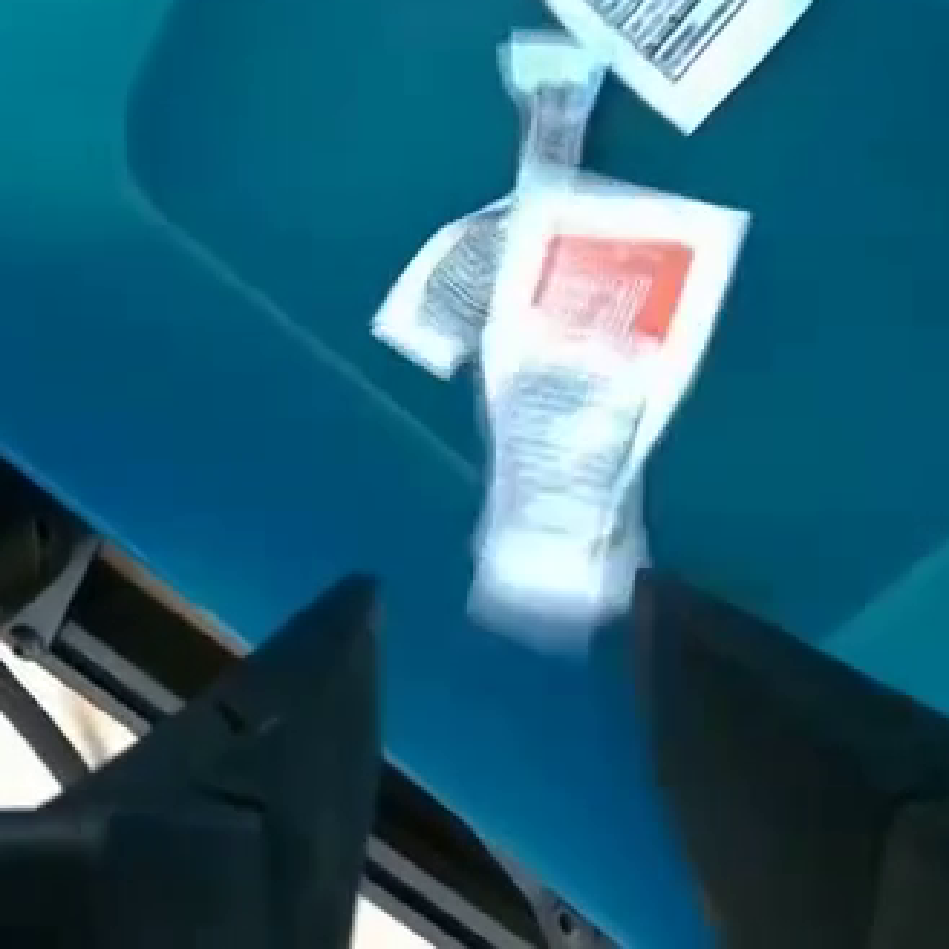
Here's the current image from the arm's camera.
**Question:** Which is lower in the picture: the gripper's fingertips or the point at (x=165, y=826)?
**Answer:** the point at (x=165, y=826)

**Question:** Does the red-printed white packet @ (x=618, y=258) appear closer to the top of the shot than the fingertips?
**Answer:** yes

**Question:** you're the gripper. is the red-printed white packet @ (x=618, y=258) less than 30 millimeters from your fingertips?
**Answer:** no

